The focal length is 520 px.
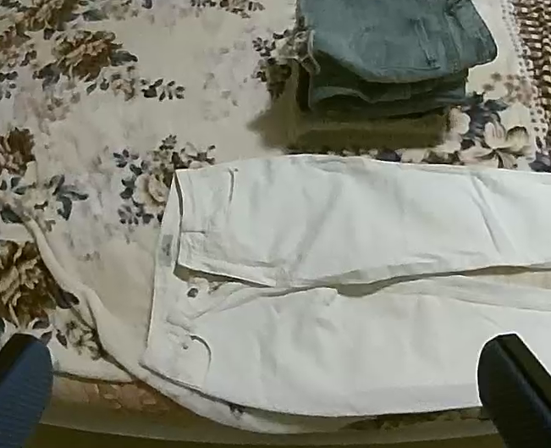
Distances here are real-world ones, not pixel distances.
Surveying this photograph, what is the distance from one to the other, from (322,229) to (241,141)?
0.214 meters

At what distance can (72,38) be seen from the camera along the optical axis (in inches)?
41.36

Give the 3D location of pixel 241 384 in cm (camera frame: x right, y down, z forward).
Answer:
(-4.4, 21.3, 67.4)

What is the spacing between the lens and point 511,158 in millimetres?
802

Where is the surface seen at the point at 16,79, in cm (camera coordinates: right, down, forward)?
(-55.8, -30.5, 100.0)

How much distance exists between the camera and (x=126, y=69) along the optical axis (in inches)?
38.47

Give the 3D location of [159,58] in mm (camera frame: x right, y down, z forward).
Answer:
(-231, -328, 989)

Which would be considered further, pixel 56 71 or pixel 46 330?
pixel 56 71

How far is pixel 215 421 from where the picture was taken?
67.9 centimetres

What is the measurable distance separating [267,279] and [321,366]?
0.140 meters

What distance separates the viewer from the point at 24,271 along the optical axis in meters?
0.767

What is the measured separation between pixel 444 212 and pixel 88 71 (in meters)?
0.732

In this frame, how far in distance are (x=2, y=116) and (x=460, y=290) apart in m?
0.898

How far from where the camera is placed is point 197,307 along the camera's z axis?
0.724 m

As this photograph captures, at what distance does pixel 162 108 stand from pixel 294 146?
25.5 centimetres

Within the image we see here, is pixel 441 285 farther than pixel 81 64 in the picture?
No

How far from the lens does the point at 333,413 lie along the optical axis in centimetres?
65.6

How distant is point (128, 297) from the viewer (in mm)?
737

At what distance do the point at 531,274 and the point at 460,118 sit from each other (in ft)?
0.951

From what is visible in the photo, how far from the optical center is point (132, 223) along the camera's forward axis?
31.26 inches
